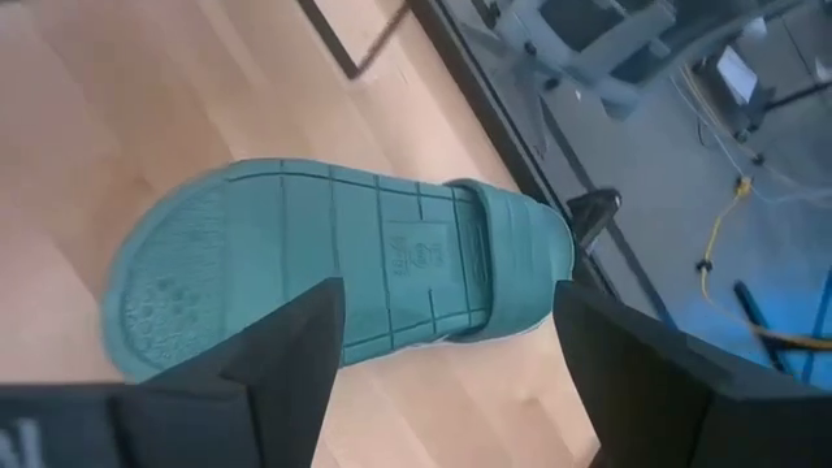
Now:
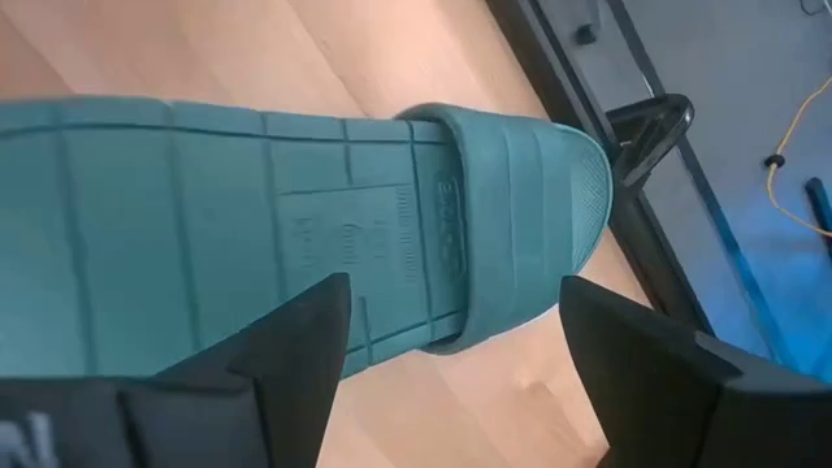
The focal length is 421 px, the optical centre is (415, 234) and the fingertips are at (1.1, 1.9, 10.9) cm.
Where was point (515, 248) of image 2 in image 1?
[517, 271]
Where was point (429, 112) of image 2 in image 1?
[464, 183]
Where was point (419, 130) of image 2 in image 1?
[457, 193]
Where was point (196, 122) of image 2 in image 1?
[343, 177]
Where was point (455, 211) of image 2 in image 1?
[479, 243]
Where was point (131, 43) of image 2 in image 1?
[267, 127]
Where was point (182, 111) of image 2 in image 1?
[336, 169]
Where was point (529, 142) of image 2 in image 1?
[522, 208]
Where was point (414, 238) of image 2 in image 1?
[457, 256]
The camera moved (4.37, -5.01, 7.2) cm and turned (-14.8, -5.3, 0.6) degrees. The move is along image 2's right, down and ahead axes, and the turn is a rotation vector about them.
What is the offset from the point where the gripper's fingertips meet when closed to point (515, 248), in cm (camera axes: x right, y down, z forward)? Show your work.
Same point in image 1: (517, 271)
Lens distortion: small
Without the rotation = (517, 271) rotated by (14.8, 5.3, -0.6) degrees = (561, 160)
Disparity in y = 160 - 248 = -88 px
Pixels from centre = 160 - 234 = -74 px
Depth = (focal length * move down - pixels from centre * move ahead) / disparity = (421 * (-5.01) - (-74) * 7.2) / (-88) = (-2109.21 - (-532.8)) / (-88) = -1576.41 / (-88) = 17.9 cm
Right of the camera = (x - centre x) * depth / focal length = (515 - 415) * 17.9 / 421 = 4.3 cm
Down from the camera = (y - centre y) * depth / focal length = (248 - 234) * 17.9 / 421 = 0.6 cm
Offset = (right, down, depth) - fingertips = (4.3, 0.6, 17.9) - (1.1, 1.9, 10.9) = (3.2, -1.3, 7.0) cm
Would closing now pinch that exact spot? no
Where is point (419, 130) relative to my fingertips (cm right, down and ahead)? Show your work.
Same point in image 1: (457, 193)
Lens distortion: small
Without the rotation = (457, 193) rotated by (14.8, 5.3, -0.6) degrees = (500, 76)
Disparity in x = 500 - 419 = 81 px
Pixels from centre = 500 - 415 = 85 px
Depth = (focal length * move right - pixels from centre * move ahead) / disparity = (421 * 4.37 - 85 * 7.2) / 81 = (1839.77 - 612) / 81 = 1227.77 / 81 = 15.2 cm
Right of the camera = (x - centre x) * depth / focal length = (419 - 415) * 15.2 / 421 = 0.1 cm
Down from the camera = (y - centre y) * depth / focal length = (130 - 234) * 15.2 / 421 = -3.8 cm
Offset = (right, down, depth) - fingertips = (0.1, -3.8, 15.2) - (1.1, 1.9, 10.9) = (-1.0, -5.7, 4.3) cm
Would closing now pinch that exact spot? no
